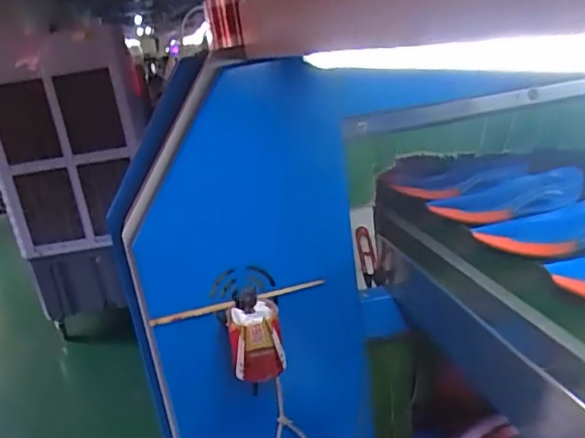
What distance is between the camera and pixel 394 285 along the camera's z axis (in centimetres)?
79.4

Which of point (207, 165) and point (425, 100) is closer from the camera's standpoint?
point (425, 100)

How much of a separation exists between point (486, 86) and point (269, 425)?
1.760 feet

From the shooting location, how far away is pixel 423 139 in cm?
78.0

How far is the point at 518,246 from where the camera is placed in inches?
25.58

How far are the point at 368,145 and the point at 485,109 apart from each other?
0.547 ft

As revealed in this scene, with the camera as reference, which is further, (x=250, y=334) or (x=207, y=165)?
(x=207, y=165)

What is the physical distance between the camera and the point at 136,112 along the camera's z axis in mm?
2833

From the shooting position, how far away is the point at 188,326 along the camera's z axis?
2.451 feet

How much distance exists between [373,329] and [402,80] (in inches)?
13.40

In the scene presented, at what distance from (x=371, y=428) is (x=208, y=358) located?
31.4 cm

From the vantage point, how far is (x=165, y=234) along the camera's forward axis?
1.00 metres

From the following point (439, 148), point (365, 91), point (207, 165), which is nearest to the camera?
point (365, 91)

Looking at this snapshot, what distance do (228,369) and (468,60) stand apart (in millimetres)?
493

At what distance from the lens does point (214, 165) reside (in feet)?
2.84

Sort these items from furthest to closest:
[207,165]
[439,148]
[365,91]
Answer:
[207,165] → [439,148] → [365,91]

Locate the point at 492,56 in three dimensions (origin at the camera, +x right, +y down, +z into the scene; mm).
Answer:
(233, -189, 705)

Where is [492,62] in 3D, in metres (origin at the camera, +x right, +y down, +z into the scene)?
(0.239, -0.186, 0.718)

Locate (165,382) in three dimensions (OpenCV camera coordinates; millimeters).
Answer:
(-174, 224, 783)

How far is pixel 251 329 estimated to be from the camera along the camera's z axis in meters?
0.69

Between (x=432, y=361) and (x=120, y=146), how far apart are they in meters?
2.27

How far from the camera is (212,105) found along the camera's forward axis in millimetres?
779
